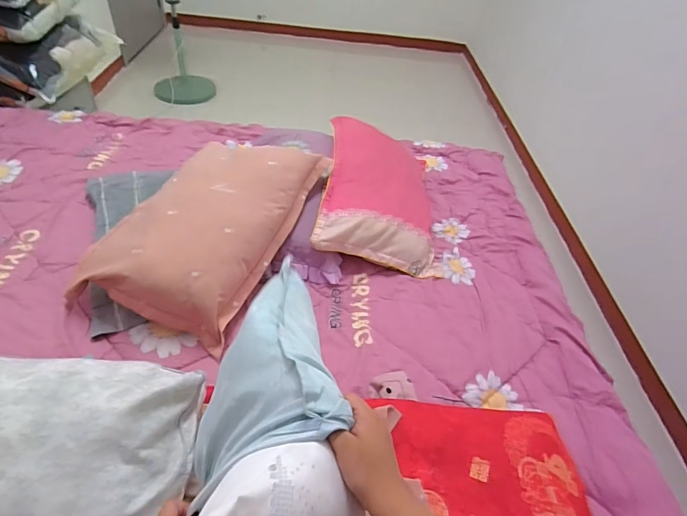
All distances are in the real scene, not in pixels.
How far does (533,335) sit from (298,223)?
0.693m

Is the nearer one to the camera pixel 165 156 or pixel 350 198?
pixel 350 198

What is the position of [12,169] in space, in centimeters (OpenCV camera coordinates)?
(-106.6, -28.6, 136.5)

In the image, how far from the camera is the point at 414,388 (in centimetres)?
94.7

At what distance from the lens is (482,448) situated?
0.818 metres

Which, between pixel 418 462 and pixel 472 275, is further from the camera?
pixel 472 275

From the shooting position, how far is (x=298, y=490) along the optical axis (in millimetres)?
358

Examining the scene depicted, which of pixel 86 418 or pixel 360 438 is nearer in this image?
pixel 360 438

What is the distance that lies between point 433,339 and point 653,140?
1452 mm

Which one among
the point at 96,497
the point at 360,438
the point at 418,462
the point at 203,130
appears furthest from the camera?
the point at 203,130

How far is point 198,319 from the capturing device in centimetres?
95.6

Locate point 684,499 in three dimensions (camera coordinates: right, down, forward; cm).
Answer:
(106.0, 75.2, 130.8)

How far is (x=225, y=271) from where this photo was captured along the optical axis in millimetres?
965

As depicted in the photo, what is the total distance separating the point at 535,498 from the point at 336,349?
49.7 centimetres

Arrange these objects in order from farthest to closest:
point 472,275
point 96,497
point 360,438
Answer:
point 472,275 → point 96,497 → point 360,438

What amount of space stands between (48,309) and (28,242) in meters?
0.277

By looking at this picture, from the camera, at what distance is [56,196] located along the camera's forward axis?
130.8 cm

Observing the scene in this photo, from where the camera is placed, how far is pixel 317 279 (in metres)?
1.169

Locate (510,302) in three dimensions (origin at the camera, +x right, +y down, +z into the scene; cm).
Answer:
(46.9, 12.6, 118.7)

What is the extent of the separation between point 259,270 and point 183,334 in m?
0.237

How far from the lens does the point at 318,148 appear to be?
145.6cm

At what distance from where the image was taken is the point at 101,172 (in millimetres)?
1425

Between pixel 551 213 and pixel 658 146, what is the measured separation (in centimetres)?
57.5
